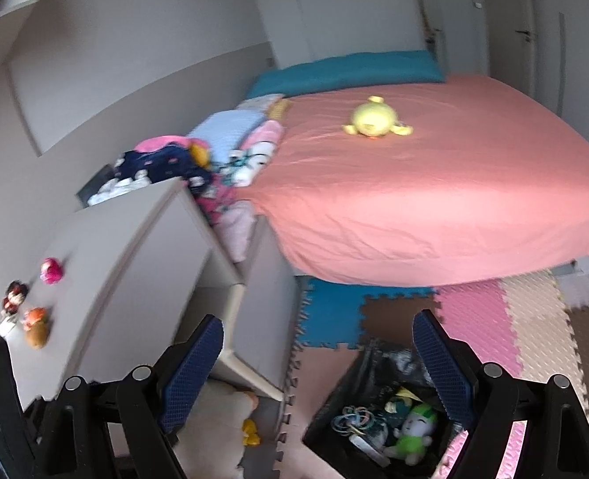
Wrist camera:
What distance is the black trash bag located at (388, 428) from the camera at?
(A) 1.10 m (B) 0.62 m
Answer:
B
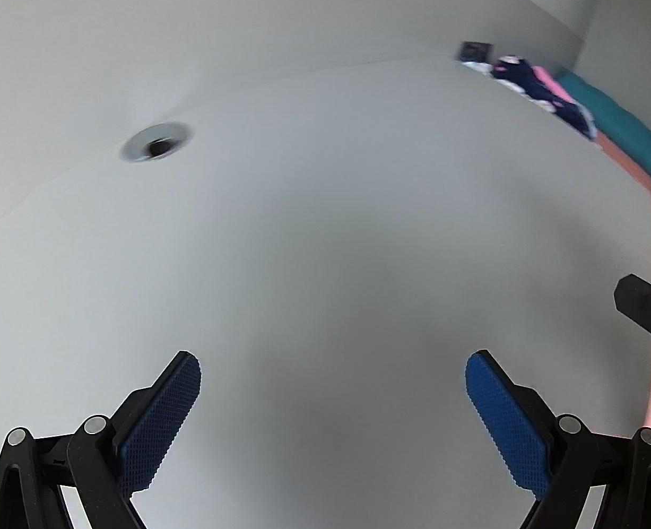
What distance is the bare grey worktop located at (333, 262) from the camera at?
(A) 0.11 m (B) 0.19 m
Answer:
B
